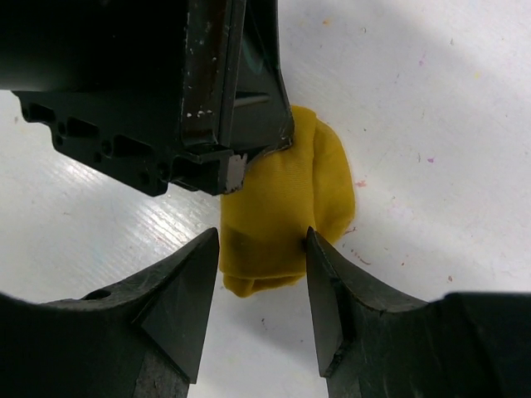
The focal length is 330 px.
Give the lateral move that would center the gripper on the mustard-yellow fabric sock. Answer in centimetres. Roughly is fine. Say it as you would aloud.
Two centimetres to the right.
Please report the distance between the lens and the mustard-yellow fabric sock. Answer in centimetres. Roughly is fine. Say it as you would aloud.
Sixteen centimetres.
